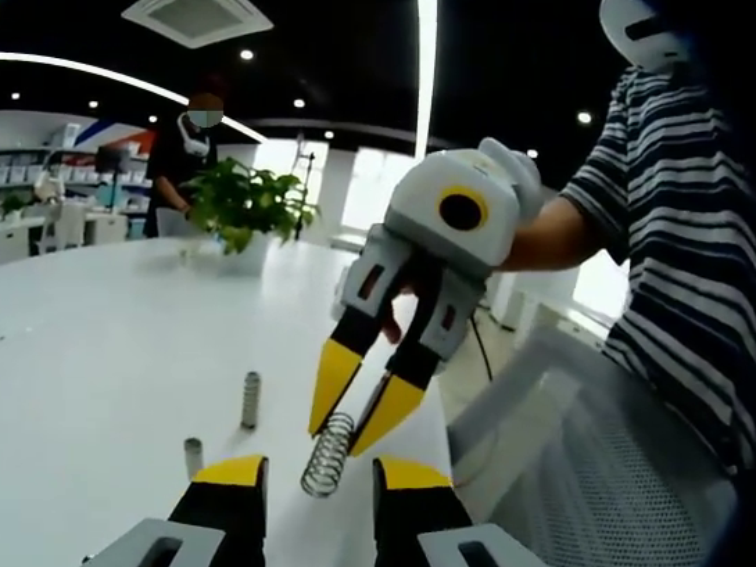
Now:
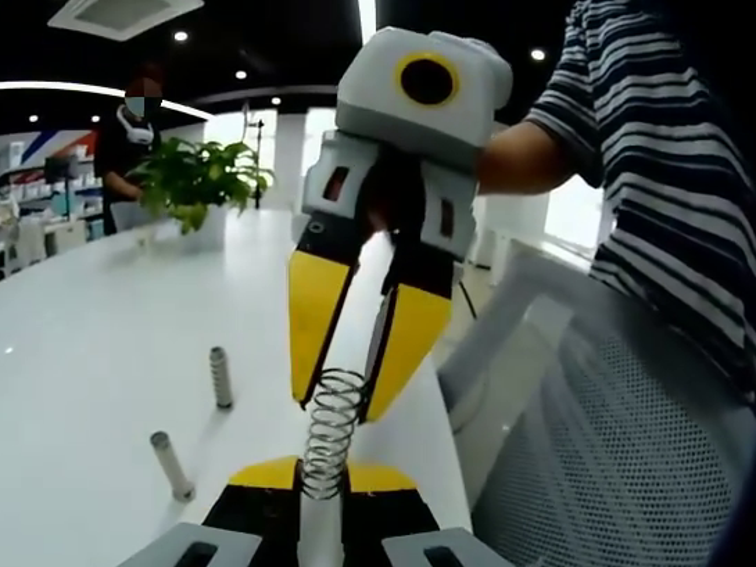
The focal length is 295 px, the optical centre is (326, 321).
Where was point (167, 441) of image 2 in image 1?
[199, 448]
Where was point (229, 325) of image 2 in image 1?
[261, 349]
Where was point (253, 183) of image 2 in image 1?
[297, 214]
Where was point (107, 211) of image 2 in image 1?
[152, 214]
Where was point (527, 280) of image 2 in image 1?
[544, 350]
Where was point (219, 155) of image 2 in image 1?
[272, 185]
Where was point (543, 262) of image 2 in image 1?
[560, 334]
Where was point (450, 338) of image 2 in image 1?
[463, 397]
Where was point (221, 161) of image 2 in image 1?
[272, 190]
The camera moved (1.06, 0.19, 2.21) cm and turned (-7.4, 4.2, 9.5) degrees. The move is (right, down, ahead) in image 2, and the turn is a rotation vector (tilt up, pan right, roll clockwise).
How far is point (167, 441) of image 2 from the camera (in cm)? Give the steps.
Match in image 1: (199, 448)
Lens distortion: too large to triangulate
Depth by eye ~ 13.1 cm
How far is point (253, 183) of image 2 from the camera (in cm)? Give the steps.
Match in image 1: (297, 214)
Lens distortion: too large to triangulate
Depth by eye ~ 75.9 cm
